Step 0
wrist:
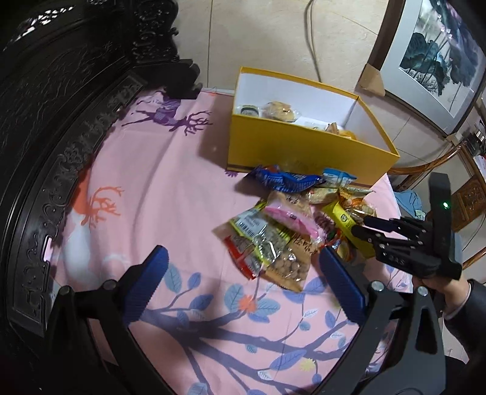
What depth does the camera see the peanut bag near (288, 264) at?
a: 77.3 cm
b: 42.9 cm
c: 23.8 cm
c
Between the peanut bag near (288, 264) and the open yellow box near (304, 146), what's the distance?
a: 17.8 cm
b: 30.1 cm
a
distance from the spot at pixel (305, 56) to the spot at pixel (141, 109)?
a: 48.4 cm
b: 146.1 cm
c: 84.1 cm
a
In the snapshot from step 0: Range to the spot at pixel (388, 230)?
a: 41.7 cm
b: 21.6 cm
b
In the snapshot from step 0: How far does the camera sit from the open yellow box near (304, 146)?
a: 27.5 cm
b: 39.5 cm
a
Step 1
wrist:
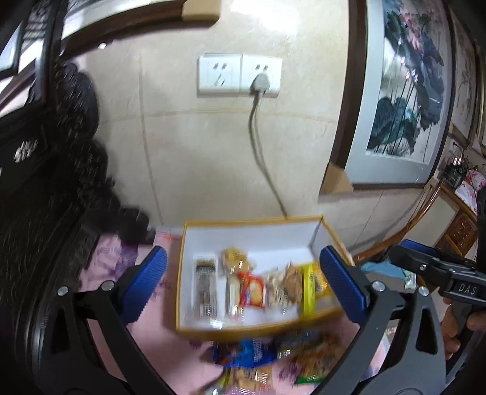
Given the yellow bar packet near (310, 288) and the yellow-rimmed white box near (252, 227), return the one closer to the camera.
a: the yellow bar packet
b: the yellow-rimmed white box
a
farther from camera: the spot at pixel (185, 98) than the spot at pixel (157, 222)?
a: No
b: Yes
a
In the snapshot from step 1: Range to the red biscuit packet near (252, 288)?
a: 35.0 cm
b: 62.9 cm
a
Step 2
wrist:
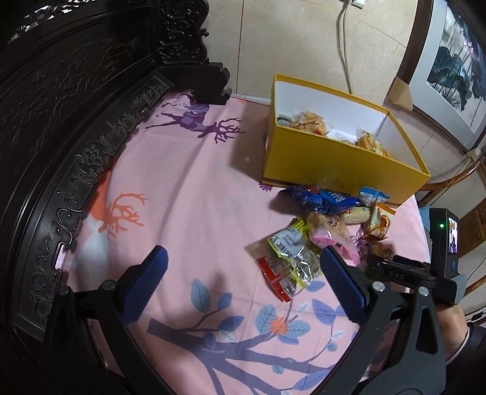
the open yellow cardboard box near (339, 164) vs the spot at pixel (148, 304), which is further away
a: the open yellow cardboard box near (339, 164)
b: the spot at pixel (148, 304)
a
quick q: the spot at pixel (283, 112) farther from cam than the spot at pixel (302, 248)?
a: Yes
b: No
a
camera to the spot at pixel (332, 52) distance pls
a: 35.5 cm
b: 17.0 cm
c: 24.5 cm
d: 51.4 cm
a
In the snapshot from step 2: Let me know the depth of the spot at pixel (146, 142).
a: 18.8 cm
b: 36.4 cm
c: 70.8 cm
b
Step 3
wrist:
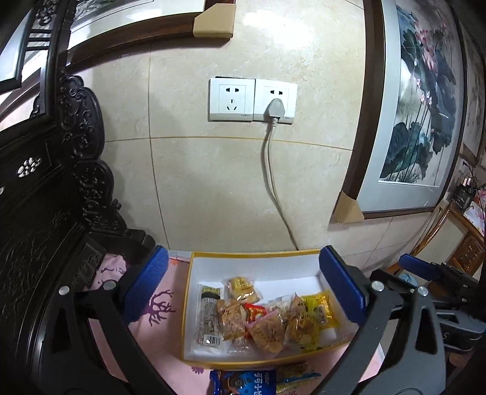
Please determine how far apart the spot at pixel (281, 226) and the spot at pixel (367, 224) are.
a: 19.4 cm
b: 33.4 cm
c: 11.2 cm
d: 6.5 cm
b
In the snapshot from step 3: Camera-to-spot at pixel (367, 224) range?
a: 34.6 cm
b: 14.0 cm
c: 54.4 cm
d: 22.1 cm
c
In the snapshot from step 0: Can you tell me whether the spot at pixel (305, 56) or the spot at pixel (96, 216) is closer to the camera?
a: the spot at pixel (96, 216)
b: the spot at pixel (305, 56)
a
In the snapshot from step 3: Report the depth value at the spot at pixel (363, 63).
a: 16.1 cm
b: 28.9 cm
b
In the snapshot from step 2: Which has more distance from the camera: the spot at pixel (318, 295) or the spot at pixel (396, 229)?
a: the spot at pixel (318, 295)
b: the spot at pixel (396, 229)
b
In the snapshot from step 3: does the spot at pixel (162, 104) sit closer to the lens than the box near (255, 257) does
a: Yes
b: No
a
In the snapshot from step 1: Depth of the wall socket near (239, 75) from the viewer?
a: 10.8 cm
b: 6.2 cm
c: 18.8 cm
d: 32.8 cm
d
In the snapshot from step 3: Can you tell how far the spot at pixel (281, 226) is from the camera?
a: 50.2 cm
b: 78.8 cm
a
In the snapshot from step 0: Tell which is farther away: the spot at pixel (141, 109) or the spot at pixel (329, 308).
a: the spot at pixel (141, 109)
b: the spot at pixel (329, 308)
a
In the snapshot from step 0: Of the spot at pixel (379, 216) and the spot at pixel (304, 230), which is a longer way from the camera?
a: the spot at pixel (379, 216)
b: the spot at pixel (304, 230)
a
